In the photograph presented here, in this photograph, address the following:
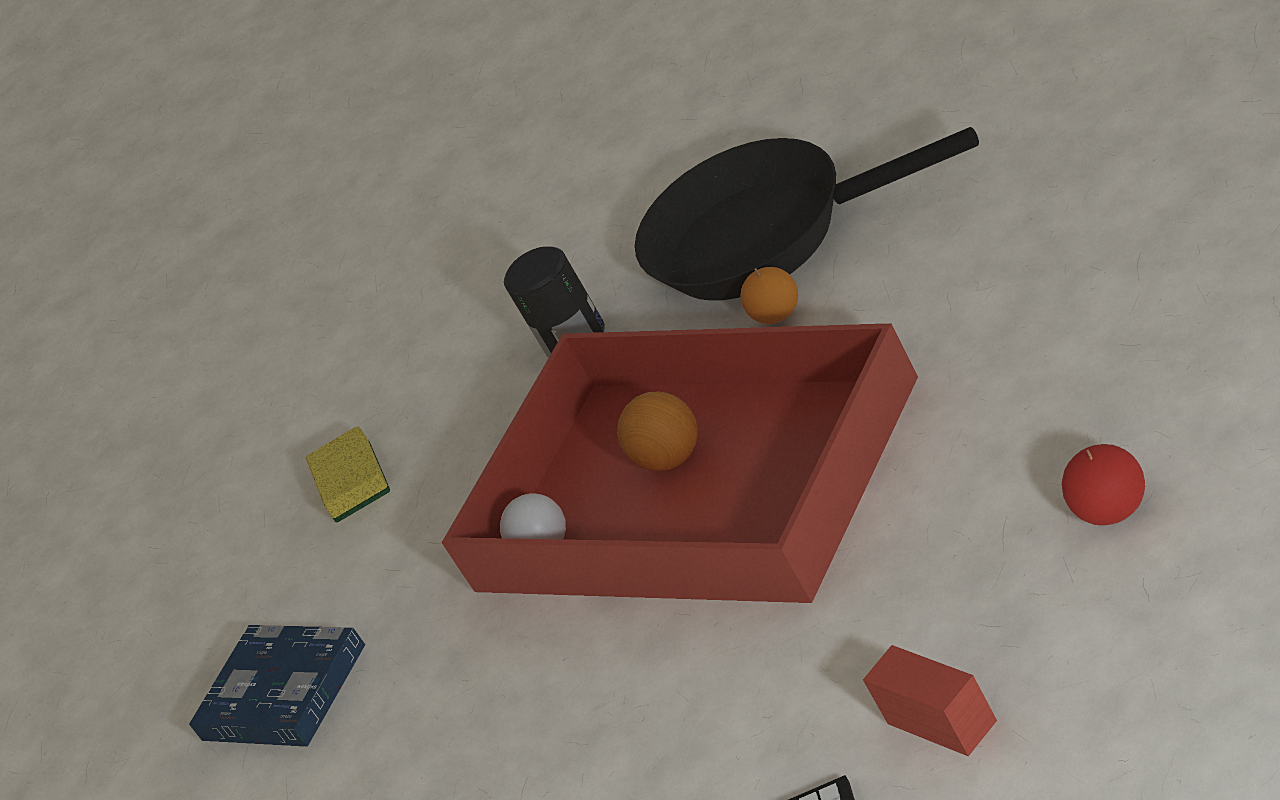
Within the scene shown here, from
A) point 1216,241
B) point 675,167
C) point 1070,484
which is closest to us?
point 1070,484

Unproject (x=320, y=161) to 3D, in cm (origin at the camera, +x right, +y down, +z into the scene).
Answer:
(-41.3, -30.9, 366.6)

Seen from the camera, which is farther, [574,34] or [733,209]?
[574,34]

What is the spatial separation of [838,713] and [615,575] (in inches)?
12.52

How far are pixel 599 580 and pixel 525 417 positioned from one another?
0.810 feet

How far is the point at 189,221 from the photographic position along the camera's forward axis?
145.57 inches

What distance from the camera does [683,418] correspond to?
2.848 metres

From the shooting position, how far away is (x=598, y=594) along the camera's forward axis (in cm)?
279.6

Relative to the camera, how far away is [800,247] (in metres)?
3.024

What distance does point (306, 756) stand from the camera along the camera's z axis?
280.9cm

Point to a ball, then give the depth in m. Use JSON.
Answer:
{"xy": [532, 518], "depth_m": 2.831}

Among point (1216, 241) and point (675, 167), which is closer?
point (1216, 241)

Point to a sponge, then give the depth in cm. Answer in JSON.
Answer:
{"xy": [347, 474], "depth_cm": 308.1}

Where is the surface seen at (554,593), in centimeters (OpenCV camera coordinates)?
(-8.5, 19.3, 282.6)

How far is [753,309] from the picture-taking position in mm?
2972

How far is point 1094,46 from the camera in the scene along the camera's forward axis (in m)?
3.119

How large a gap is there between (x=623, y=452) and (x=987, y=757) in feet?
2.156

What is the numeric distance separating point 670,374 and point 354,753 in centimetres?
52.7

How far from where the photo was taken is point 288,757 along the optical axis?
2820 millimetres
